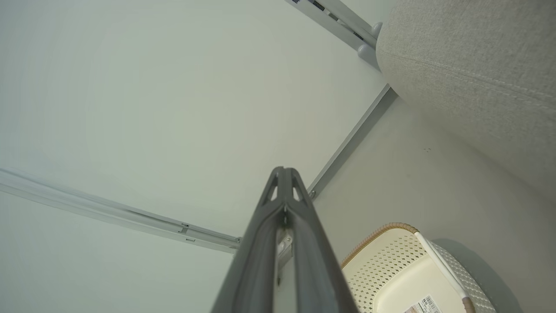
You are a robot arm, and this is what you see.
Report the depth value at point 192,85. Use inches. About 23.9in.
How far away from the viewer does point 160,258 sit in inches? About 31.4in.
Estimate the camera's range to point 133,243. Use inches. About 30.3in.
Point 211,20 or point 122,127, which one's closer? Point 211,20.
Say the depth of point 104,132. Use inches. About 24.5in.
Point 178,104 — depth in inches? About 24.6in.
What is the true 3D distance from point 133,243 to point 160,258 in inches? About 4.5in.
